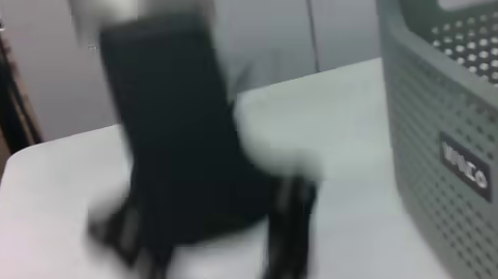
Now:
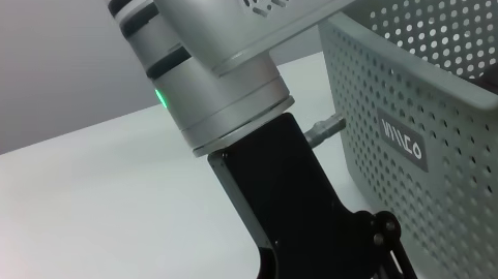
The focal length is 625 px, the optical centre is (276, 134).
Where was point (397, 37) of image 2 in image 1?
[458, 54]
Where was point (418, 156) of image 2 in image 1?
[482, 185]
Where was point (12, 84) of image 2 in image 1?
[65, 69]
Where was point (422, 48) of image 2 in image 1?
[483, 66]
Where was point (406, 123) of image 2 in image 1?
[471, 149]
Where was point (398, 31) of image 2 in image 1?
[459, 48]
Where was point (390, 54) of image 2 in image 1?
[461, 77]
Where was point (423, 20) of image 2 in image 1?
[487, 38]
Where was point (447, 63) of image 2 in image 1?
out of view
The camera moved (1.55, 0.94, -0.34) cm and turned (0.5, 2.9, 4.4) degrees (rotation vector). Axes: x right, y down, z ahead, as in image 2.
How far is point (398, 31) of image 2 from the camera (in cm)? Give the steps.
Same point in image 1: (459, 48)
Lens distortion: small
Without the rotation = (459, 48) rotated by (-0.5, -2.9, -4.4) degrees = (418, 42)
Shift in x = 418 − 398 = 20 px
Pixels from centre = 418 − 276 = 142 px
Depth = (focal length × move right − pixels from centre × move ahead) / shift = (625 × 1.55 − 142 × (-0.34)) / 20 = (968.75 − (-48.28)) / 20 = 1017.03 / 20 = 50.9 cm
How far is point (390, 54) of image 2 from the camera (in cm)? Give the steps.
Same point in image 1: (461, 77)
Lens distortion: small
Without the rotation = (461, 77) rotated by (-0.5, -2.9, -4.4) degrees = (422, 71)
Shift in x = 422 − 390 = 32 px
Pixels from centre = 422 − 276 = 146 px
Depth = (focal length × move right − pixels from centre × move ahead) / shift = (625 × 1.55 − 146 × (-0.34)) / 32 = (968.75 − (-49.64)) / 32 = 1018.39 / 32 = 31.8 cm
